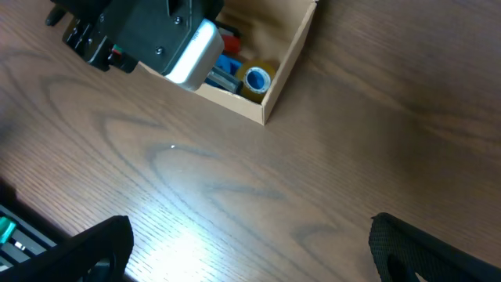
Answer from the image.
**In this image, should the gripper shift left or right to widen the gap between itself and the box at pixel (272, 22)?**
left

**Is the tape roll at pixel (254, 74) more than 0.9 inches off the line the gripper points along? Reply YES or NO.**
NO.

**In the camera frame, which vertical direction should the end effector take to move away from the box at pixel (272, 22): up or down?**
down

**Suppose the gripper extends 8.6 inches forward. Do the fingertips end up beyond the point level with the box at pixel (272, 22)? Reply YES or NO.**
NO.

